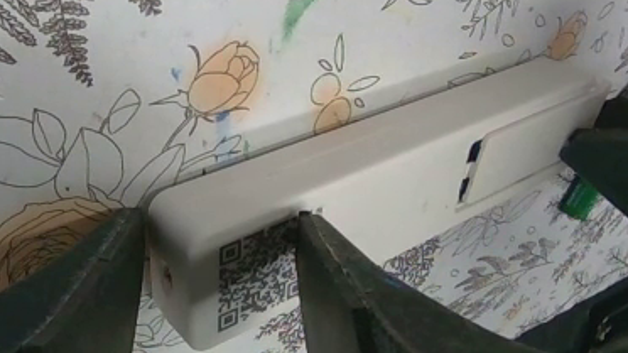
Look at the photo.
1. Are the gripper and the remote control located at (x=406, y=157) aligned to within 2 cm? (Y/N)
N
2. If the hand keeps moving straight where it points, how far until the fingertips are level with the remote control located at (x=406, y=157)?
The remote control located at (x=406, y=157): 0.8 in.
